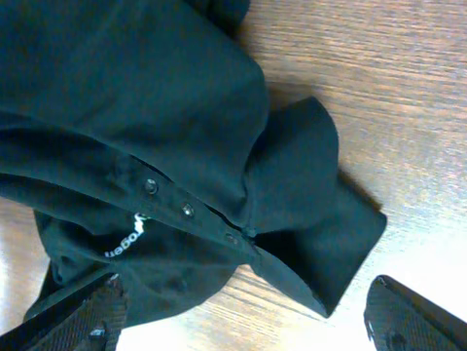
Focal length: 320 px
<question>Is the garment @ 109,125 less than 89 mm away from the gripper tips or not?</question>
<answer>Nope</answer>
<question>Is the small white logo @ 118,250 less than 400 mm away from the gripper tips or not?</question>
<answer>Yep</answer>
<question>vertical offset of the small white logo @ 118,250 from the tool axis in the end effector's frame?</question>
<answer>85 mm down</answer>
